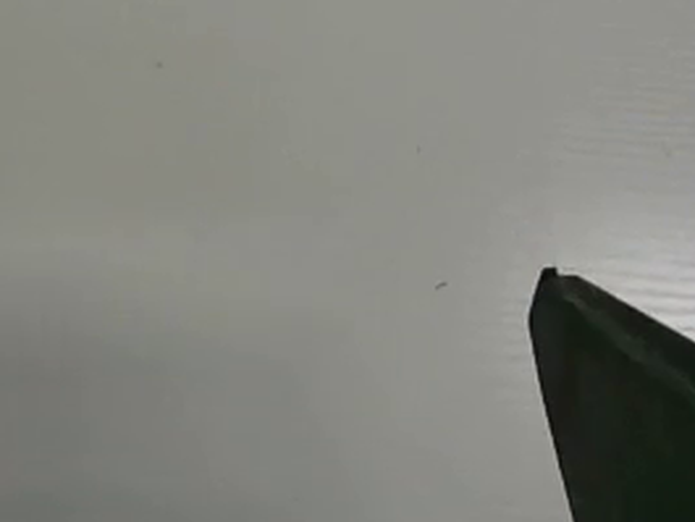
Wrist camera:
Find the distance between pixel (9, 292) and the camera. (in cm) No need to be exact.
31
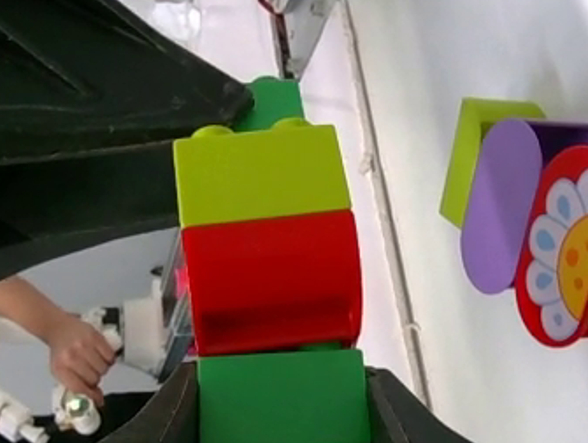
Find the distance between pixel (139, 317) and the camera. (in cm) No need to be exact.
115
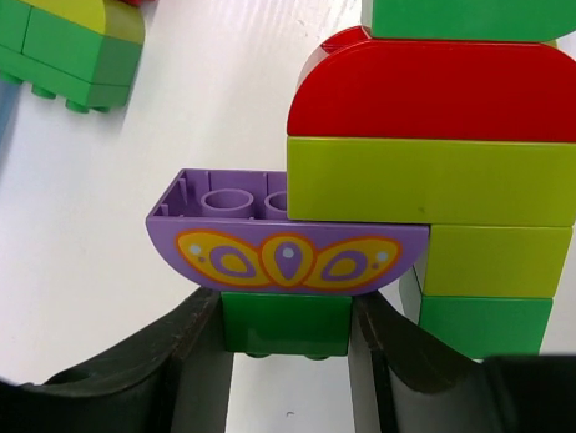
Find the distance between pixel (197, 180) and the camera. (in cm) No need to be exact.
13
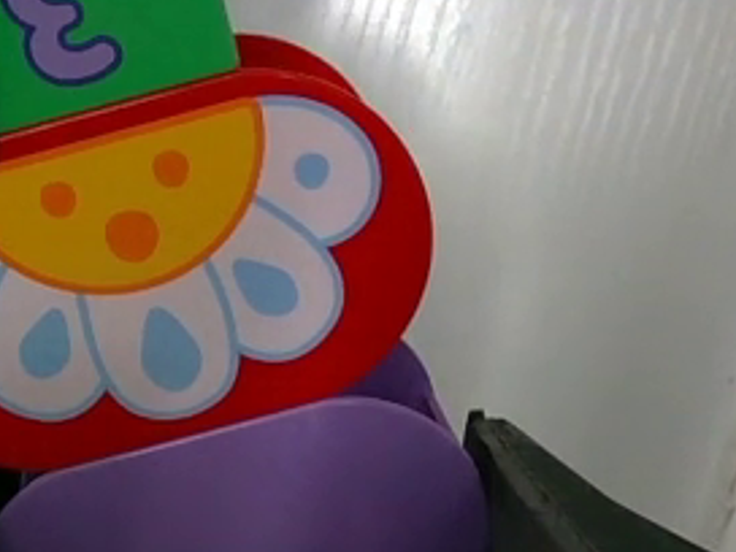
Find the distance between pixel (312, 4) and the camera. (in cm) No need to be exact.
24
